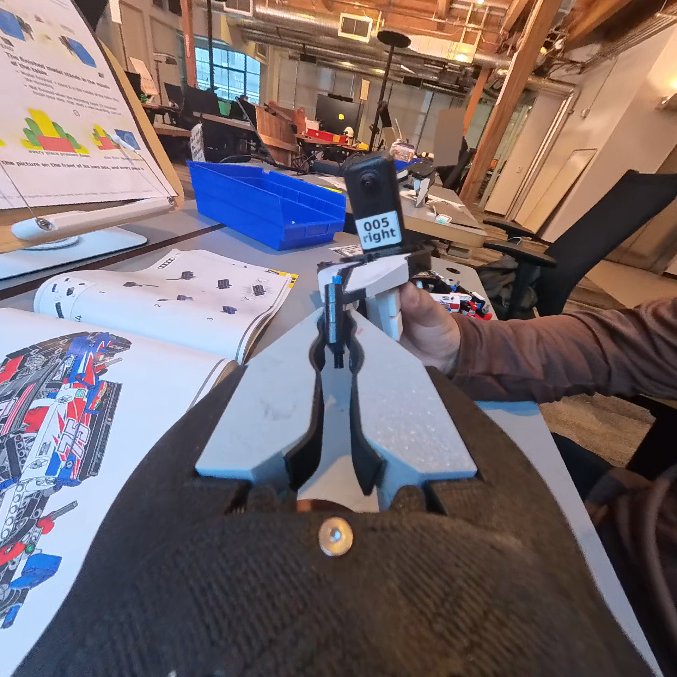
Seen from the camera, of the blue pin at <335, 280> and the blue bin at <263, 205> the further one is the blue bin.
Relative to the camera, the open instruction booklet at <110, 384> sits at a depth of 197 mm.
Between the stand at <55, 110> and the grey table at <300, 263>, the one that comes first in depth is the stand.
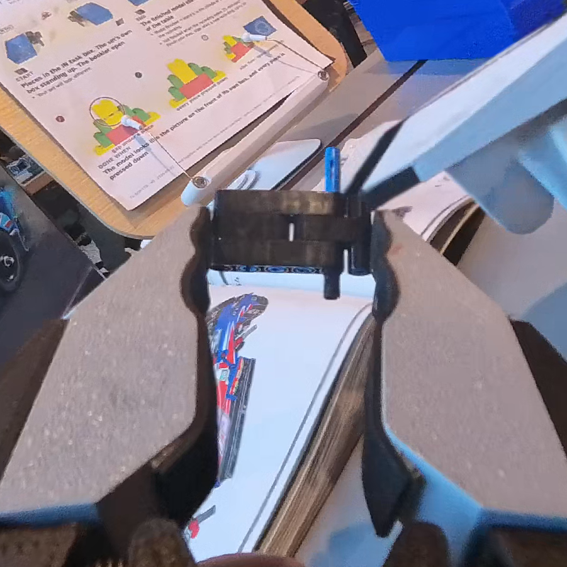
Seen from the camera, of the blue pin at <331, 163> and the point at <149, 440> the further one is the blue pin at <331, 163>.
Relative to the camera, the point at <383, 437> sits at a depth of 73 mm.
Between the point at <407, 88> and the black lego assembly at <281, 225>, the one that comes first in depth is the black lego assembly at <281, 225>.
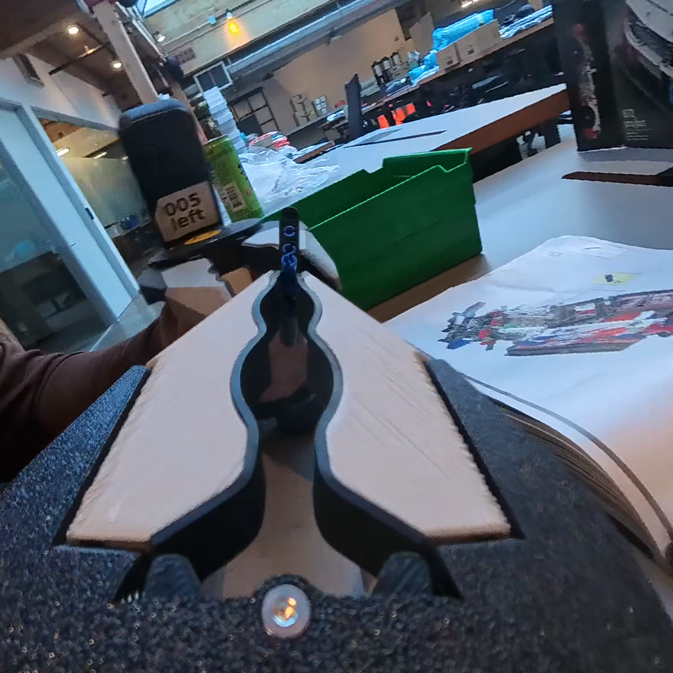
Seen from the camera, of the open instruction booklet at <638, 372> and the point at <310, 280> the further one is the open instruction booklet at <638, 372>.
Relative to the camera, the point at <363, 182> sits at a depth of 607 mm.
Between the point at <285, 398> and the point at <576, 268>, the one that comes first in depth is the point at <285, 398>.
